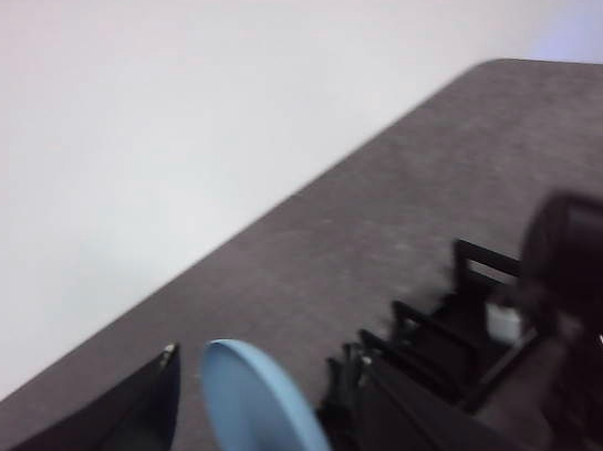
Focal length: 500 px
Could you tell me how far to the left or right the blue plate @ 272,437 is from the fingers?
0.7 centimeters right
Left/right offset of the rack @ 435,338 with respect to the end effector?
17.6 centimeters right
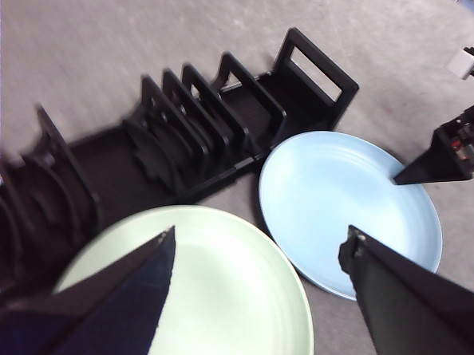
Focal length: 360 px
Could you tell me how far to the left or right the rack @ 199,133 is from the fingers?
5.8 centimeters left
Left/right offset of the blue plate @ 346,209 with respect to the end effector?
9.5 centimeters right
